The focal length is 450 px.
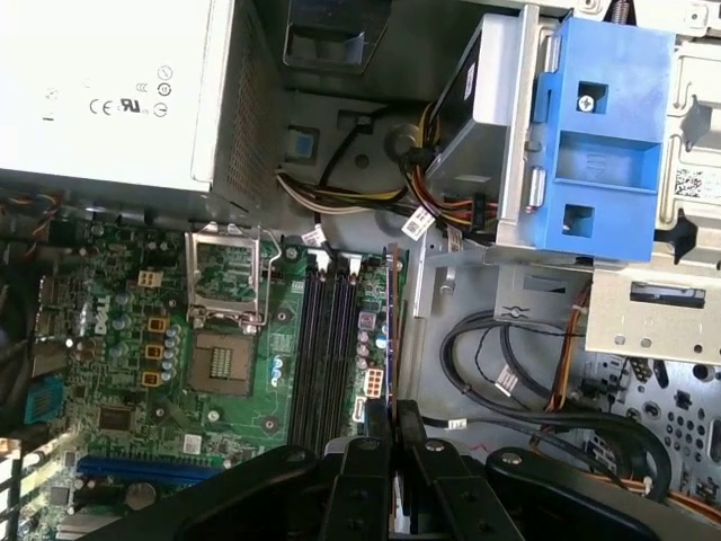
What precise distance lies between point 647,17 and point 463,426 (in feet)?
0.823

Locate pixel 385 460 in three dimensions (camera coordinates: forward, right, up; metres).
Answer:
(0.107, 0.006, -0.044)

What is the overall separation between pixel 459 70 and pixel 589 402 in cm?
25.5

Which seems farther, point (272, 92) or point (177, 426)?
point (177, 426)

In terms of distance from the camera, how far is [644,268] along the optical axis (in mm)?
164

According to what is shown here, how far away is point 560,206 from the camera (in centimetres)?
15.4

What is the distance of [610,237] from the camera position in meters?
0.154

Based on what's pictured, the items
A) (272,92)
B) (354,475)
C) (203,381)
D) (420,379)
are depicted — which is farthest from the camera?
(420,379)

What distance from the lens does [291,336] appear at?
0.304 m

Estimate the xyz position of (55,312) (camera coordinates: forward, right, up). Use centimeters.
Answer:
(29.8, -20.6, -2.5)

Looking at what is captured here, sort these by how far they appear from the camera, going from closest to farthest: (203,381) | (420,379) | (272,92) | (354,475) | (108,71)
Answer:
(354,475)
(108,71)
(272,92)
(203,381)
(420,379)

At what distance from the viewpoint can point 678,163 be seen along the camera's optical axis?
165mm

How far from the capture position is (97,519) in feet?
0.965

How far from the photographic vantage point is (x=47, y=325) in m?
0.293

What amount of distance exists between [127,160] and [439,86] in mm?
179

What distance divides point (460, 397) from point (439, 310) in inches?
2.53

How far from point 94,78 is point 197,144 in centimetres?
4.4

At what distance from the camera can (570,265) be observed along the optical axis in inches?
7.29

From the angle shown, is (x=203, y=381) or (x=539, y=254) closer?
(x=539, y=254)

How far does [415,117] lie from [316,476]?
0.268 meters

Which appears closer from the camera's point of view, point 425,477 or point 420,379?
point 425,477

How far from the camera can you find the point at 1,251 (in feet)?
0.795

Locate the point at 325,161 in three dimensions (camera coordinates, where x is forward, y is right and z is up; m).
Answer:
(0.313, -0.026, 0.080)
